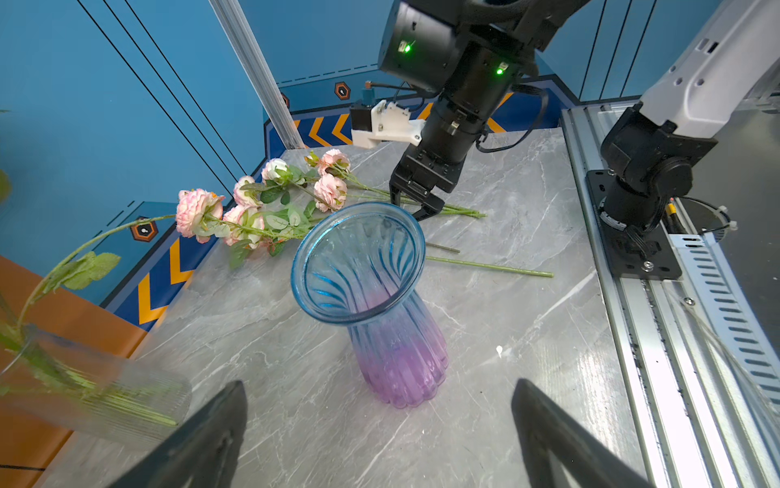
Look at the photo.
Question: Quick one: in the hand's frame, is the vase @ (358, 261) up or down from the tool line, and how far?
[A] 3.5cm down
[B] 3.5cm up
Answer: [A] 3.5cm down

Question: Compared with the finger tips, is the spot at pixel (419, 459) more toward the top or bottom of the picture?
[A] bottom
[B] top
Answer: [A] bottom

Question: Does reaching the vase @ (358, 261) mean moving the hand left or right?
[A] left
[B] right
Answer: [A] left

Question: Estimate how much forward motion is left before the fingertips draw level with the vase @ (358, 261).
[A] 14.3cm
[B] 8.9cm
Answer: [A] 14.3cm

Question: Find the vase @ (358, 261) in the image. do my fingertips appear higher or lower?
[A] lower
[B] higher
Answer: [A] lower

